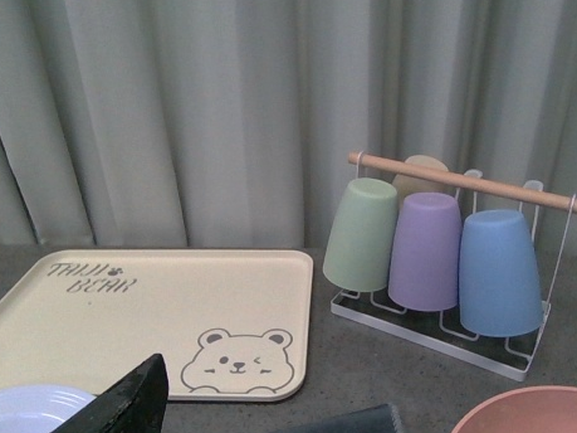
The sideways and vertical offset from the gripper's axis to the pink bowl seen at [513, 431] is 13.3 cm right and 23.1 cm down.
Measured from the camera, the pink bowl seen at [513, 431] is 37.3 cm away.
